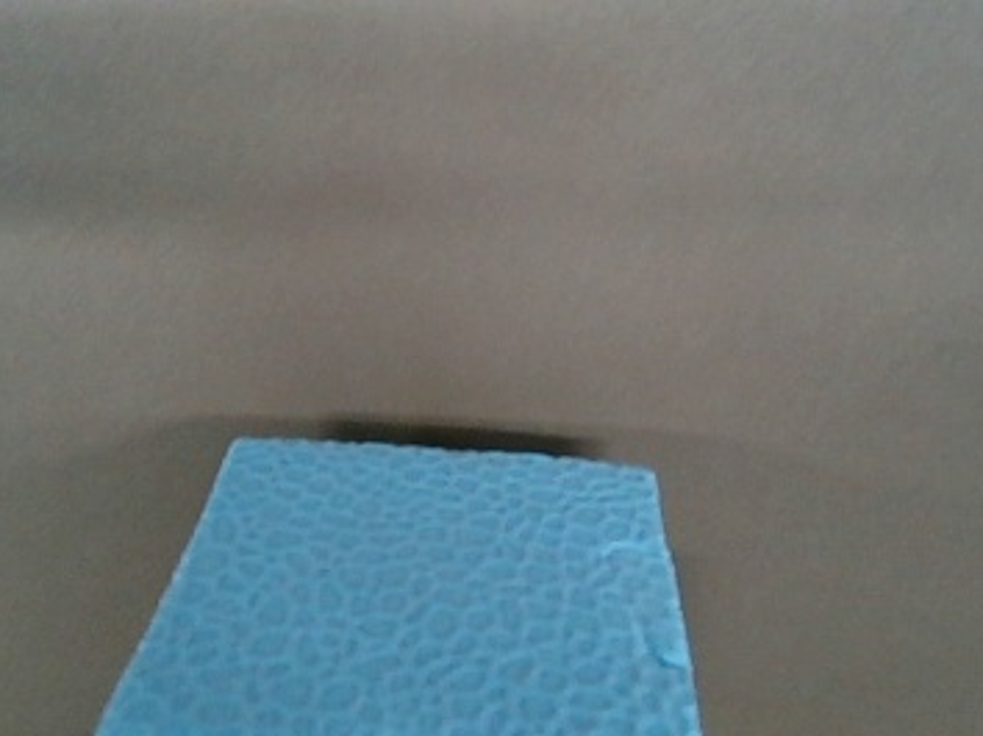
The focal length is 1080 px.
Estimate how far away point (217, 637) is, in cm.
11.2
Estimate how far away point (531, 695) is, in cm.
10.9
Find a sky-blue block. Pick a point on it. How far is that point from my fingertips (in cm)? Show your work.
Where the fingertips would meet: at (427, 730), depth ≈ 16.4 cm
Sky-blue block: at (440, 631), depth ≈ 11.6 cm
Forward = object depth − fingertip depth = 11.6 − 16.4 = -4.8 cm
Right of the fingertips ≈ 0.4 cm
Down from the fingertips ≈ -2.9 cm
Total distance = √(forward² + right² + down²) = √((-4.8)² + 0.4² + (-2.9)²) = 5.6 cm
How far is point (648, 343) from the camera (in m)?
0.154
